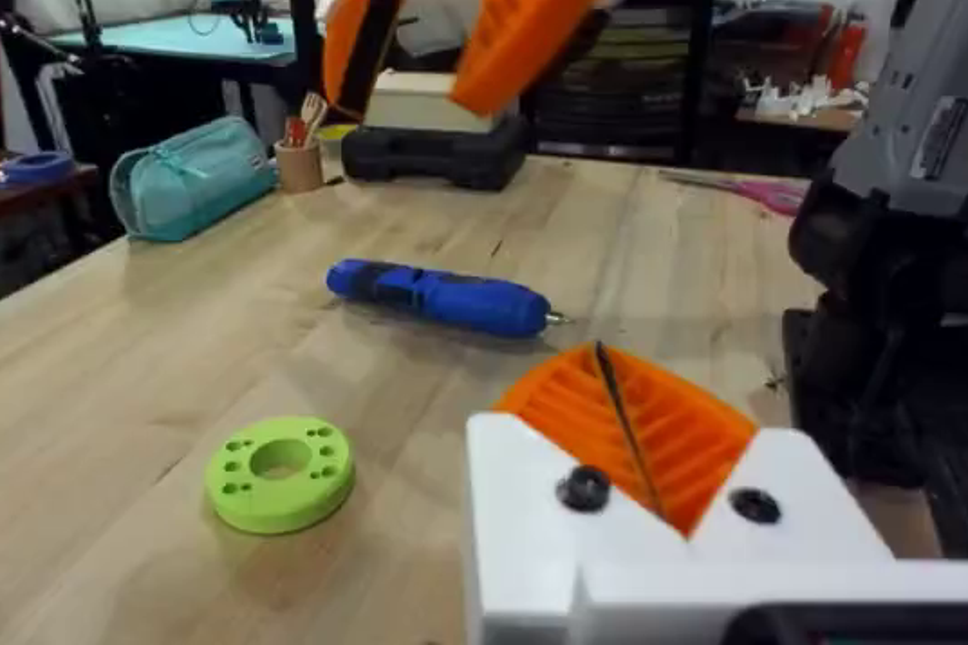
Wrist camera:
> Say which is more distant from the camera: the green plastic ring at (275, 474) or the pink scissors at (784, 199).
I'd go with the pink scissors.
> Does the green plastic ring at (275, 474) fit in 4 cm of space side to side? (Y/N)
N.
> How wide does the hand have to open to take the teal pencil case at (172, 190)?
My estimate is 11.3 cm.
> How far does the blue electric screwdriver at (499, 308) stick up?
I'd say 4.0 cm.
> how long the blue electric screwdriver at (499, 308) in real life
Estimated 21.4 cm.
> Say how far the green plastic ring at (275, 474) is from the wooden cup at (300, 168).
Roughly 54.9 cm in a straight line.
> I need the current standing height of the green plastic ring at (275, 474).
It stands 2.0 cm high.
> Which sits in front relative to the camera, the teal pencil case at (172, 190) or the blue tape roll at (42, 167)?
The nearer one is the teal pencil case.
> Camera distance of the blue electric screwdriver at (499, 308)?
Maybe 53.8 cm.
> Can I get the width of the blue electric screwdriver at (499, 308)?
Close to 4.4 cm.
